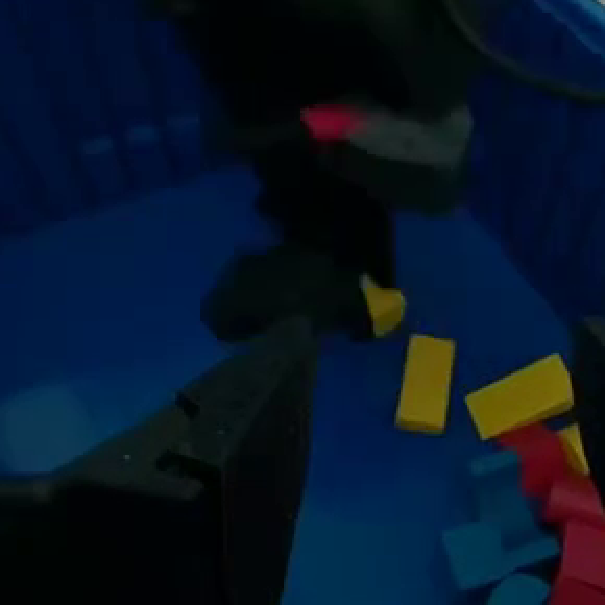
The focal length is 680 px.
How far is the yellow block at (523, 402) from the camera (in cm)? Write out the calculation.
Physical size ≈ 3.1 cm
Endpoints: (511, 374), (531, 422)
Size in pixels = √((531 − 511)² + (422 − 374)²) = 52 px
Distance = focal length × physical size / size in pixels = 680 × 3.1 / 52 = 40.5 cm
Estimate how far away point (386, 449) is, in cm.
41.2
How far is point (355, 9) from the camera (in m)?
0.247
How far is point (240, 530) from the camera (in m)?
0.068
